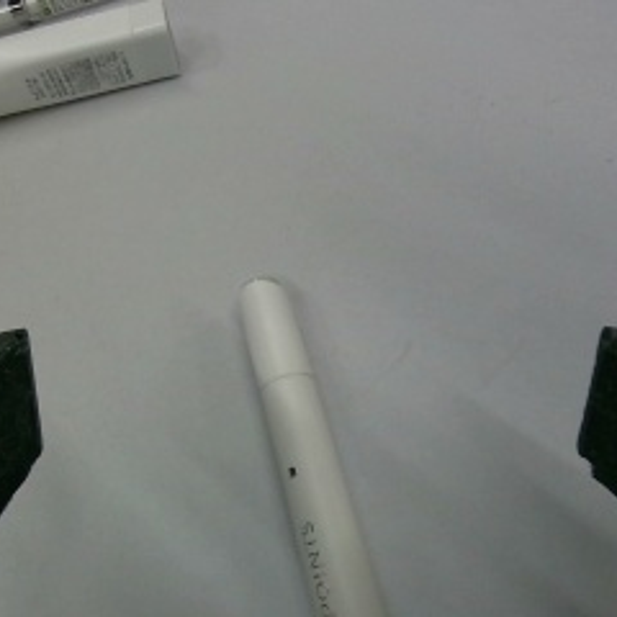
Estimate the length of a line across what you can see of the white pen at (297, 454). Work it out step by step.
Actual span ≈ 1.2 cm
Edge pixels: (276, 461), (332, 444)
Span in the image = √((332 - 276)² + (461 - 444)²) = 59 px
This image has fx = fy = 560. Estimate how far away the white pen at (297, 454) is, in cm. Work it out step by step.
Depth = focal length × actual span / span in the image = 560 × 1.2 / 59 = 11.4 cm
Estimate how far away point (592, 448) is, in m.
0.09
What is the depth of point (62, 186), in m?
0.18
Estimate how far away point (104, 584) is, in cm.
11.6
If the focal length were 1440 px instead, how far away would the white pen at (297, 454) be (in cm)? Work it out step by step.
Depth = focal length × actual span / span in the image = 1440 × 1.2 / 59 = 29.3 cm
